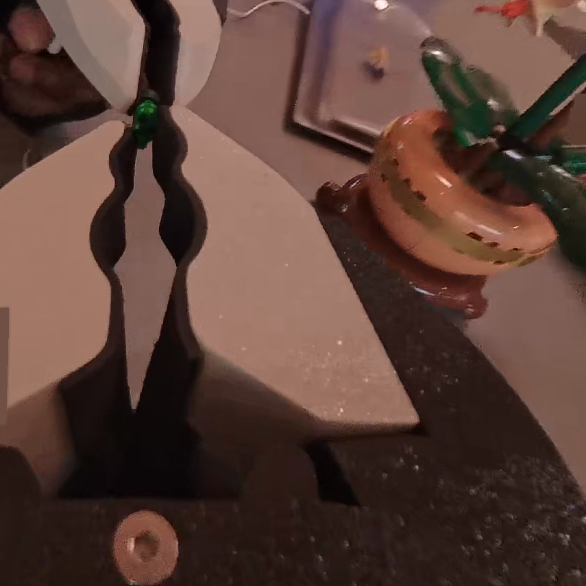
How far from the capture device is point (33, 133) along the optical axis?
0.791ft

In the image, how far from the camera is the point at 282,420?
2.80 inches

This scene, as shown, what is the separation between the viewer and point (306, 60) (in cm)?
37.9

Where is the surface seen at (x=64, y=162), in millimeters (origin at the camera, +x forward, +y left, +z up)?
(95, 43, 25)

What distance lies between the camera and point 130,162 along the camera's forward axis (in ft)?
0.364

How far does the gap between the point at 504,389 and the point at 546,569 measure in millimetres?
20

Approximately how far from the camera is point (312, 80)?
368mm

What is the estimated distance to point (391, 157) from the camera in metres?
0.253

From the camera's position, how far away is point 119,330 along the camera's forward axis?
0.246 feet

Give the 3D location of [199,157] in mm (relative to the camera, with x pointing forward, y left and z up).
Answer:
(104, 19, 27)

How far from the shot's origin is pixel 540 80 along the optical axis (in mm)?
559

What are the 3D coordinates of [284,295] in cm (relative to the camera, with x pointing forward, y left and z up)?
(8.3, 0.2, 0.1)

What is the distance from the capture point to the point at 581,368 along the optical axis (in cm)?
34.0
